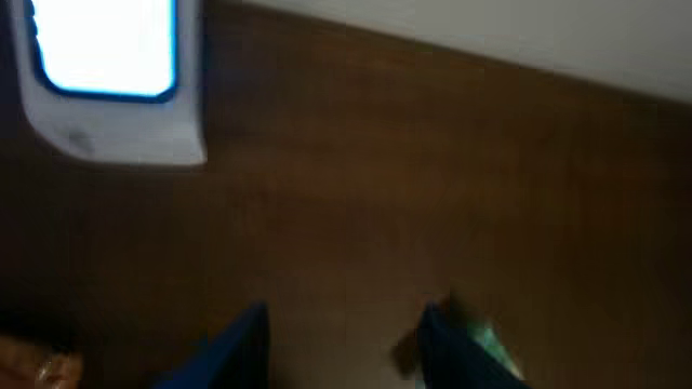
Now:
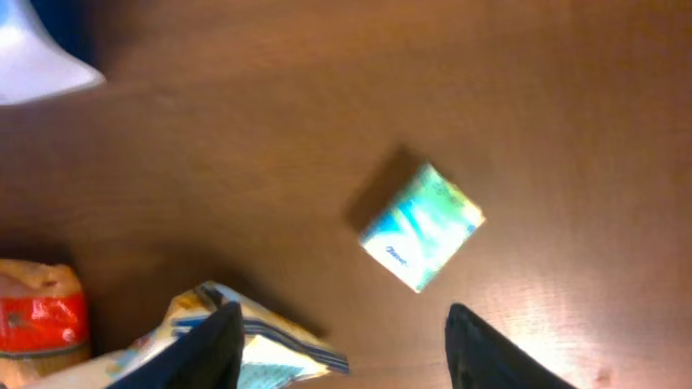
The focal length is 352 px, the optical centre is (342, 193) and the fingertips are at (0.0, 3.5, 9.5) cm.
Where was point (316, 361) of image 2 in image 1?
out of view
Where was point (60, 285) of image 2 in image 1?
[63, 382]
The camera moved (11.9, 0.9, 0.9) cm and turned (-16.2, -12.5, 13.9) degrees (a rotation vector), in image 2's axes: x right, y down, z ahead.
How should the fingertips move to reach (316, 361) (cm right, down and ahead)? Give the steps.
Match in image 1: out of view, so can't triangulate
Depth ≈ 25.2 cm
Right of the camera = (x − centre x) × depth ÷ focal length = (316 − 342) × 25.2 ÷ 352 = -1.9 cm
Down from the camera = (y − centre y) × depth ÷ focal length = (361 − 193) × 25.2 ÷ 352 = 12.0 cm
Offset = (right, down, depth) − fingertips = (-1.9, 12.0, 25.2) − (0.0, 3.5, 9.5) = (-1.9, 8.5, 15.7) cm
Would closing now pinch that exact spot? no
